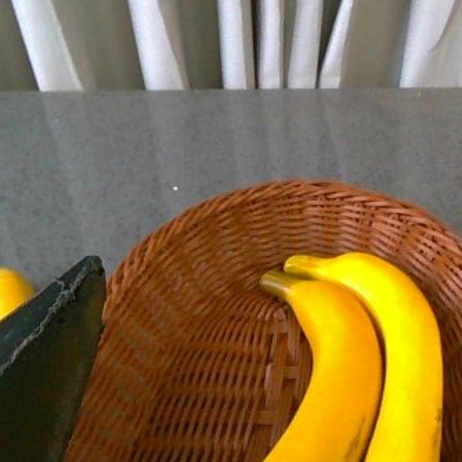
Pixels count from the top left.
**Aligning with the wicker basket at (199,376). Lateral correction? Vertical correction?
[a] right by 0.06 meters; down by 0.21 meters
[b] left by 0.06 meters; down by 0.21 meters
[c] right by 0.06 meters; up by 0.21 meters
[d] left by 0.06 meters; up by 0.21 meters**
b

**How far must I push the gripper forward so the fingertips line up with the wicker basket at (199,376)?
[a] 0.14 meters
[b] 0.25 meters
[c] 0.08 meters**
a

